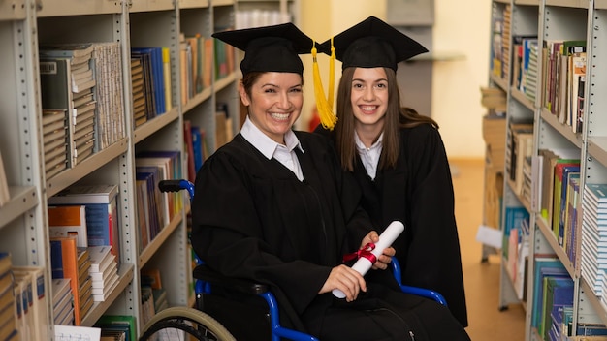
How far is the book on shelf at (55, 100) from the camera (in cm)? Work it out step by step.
Opposite edges: (65, 58), (69, 166)
Physical size ~ 29.9 cm
Size in the image = sqrt((69 - 65)**2 + (166 - 58)**2) = 108 px
Focal length ~ 860 px
Distance from the camera = focal length * physical size / size in the image = 860 * 29.9 / 108 = 238.1 cm
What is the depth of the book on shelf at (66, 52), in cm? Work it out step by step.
Opposite edges: (39, 52), (92, 52)
Physical size ~ 15.4 cm
Size in the image = 92 - 39 = 53 px
Distance from the camera = focal length * physical size / size in the image = 860 * 15.4 / 53 = 249.9 cm
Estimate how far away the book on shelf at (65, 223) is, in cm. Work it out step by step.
Opposite edges: (78, 205), (78, 247)
Physical size ~ 12.6 cm
Size in the image = 247 - 205 = 42 px
Distance from the camera = focal length * physical size / size in the image = 860 * 12.6 / 42 = 258.0 cm
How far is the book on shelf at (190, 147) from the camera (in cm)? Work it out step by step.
Opposite edges: (186, 120), (191, 181)
Physical size ~ 32.0 cm
Size in the image = sqrt((191 - 186)**2 + (181 - 120)**2) = 61 px
Distance from the camera = focal length * physical size / size in the image = 860 * 32.0 / 61 = 451.1 cm
